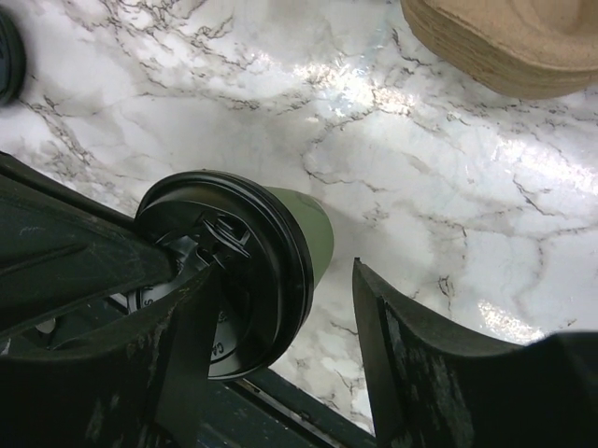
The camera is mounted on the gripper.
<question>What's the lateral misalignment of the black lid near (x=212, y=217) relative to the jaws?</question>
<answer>Left: 29 mm</answer>
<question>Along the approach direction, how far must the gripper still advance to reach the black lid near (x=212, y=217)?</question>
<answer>About 15 mm</answer>
